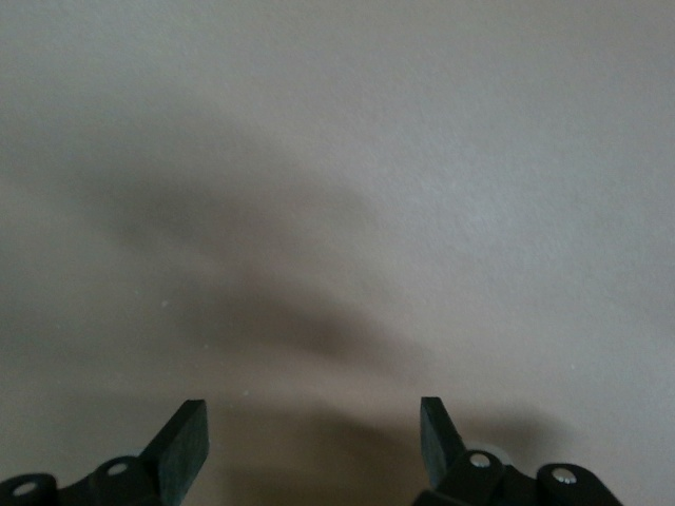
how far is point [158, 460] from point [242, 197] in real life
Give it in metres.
About 0.119 metres, straight-line.
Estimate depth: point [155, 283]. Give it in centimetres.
20.5 centimetres, roughly.
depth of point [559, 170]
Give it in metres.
Maybe 0.195 metres.
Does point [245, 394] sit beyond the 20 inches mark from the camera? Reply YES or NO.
NO
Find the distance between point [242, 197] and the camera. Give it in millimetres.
Somewhere near 197 millimetres.
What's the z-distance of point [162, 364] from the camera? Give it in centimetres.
About 21.4 centimetres.
